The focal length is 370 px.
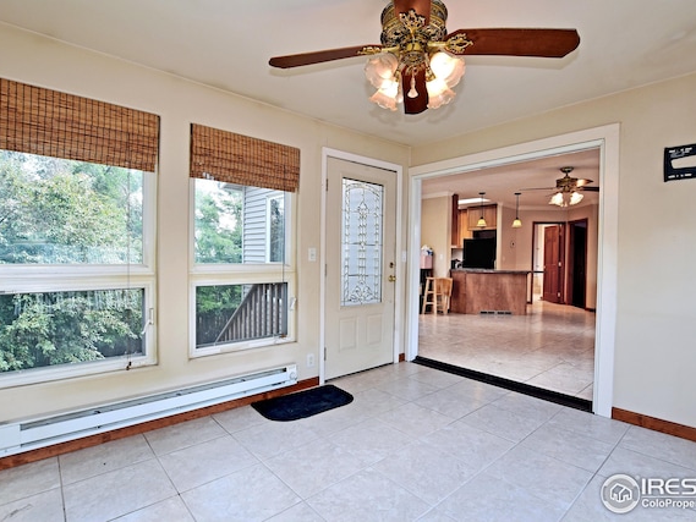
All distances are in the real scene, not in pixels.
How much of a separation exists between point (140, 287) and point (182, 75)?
1.51 m

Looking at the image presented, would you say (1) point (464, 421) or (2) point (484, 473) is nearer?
(2) point (484, 473)

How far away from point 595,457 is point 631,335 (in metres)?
0.98

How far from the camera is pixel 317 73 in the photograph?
256 cm

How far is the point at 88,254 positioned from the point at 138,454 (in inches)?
50.0

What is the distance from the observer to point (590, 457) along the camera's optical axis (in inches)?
86.8

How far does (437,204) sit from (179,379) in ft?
21.6

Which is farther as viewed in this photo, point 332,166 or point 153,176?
point 332,166

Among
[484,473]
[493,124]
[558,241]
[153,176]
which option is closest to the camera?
[484,473]

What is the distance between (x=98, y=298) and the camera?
2.45 m

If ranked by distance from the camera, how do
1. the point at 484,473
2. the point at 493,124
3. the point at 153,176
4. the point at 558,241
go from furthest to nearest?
the point at 558,241
the point at 493,124
the point at 153,176
the point at 484,473

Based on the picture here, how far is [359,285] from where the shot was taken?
152 inches

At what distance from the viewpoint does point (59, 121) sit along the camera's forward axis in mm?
2245

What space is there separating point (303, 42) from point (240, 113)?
0.97 metres

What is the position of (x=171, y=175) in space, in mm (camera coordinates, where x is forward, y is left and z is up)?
(2664, 1238, 604)

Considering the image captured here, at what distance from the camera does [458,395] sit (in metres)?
3.21

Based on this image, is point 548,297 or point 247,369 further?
point 548,297

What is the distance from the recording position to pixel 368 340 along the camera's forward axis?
392 centimetres

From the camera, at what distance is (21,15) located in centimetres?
203

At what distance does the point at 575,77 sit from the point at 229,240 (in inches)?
109

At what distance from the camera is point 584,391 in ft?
10.6

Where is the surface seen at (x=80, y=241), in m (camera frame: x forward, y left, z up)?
(2.39, 1.68, 0.12)

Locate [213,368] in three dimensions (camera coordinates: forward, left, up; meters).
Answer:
(2.87, 1.02, -0.82)
